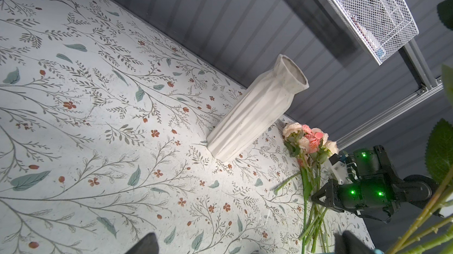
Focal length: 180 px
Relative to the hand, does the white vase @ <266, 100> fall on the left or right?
To line up with the white vase @ <266, 100>, the gripper must shift right.
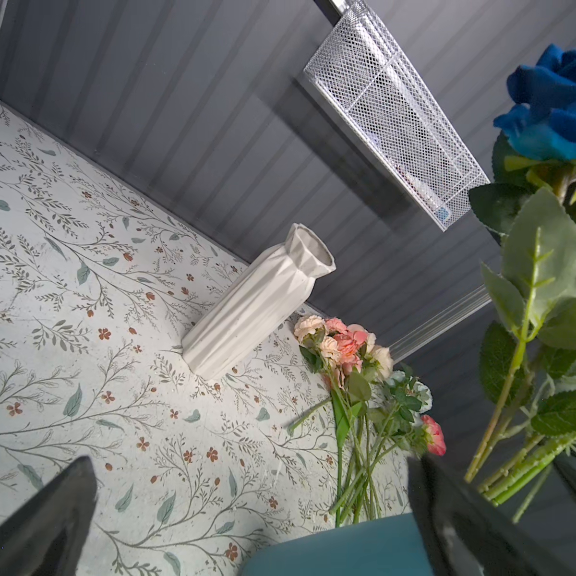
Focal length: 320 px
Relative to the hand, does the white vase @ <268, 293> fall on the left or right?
To line up with the white vase @ <268, 293>, the gripper must shift right.
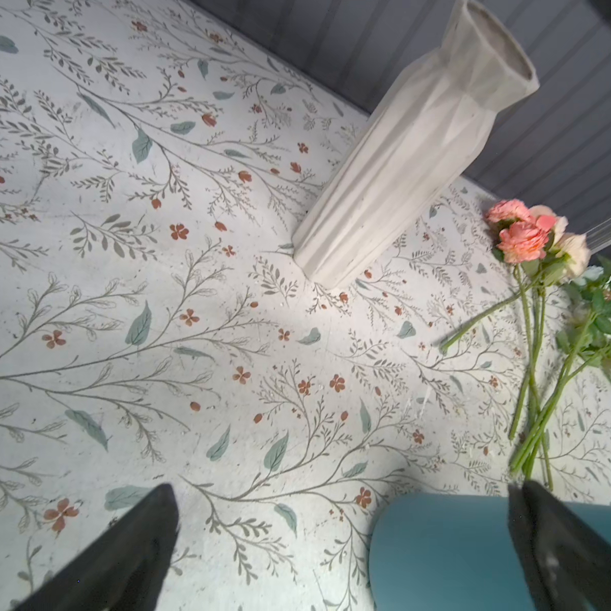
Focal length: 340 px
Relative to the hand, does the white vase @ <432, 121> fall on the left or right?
To line up with the white vase @ <432, 121>, the gripper must shift right.
